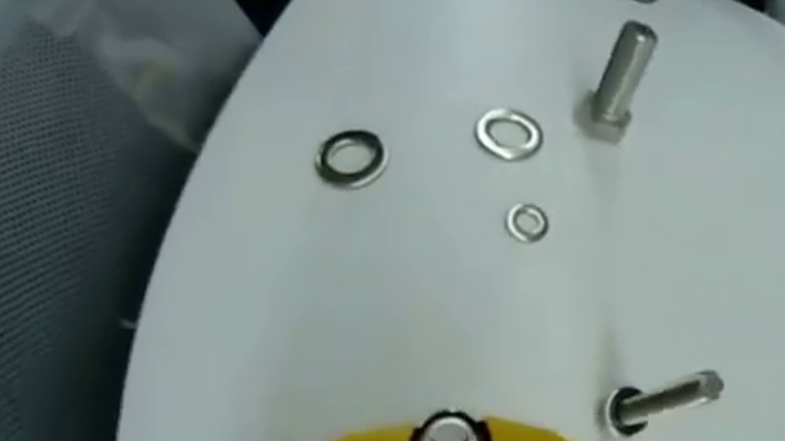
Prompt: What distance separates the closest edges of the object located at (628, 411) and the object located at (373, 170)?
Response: 139 millimeters

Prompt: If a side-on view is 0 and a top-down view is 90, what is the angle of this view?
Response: 57 degrees

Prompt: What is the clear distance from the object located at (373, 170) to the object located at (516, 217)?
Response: 62 millimeters

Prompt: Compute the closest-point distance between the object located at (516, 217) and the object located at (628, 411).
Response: 74 millimeters

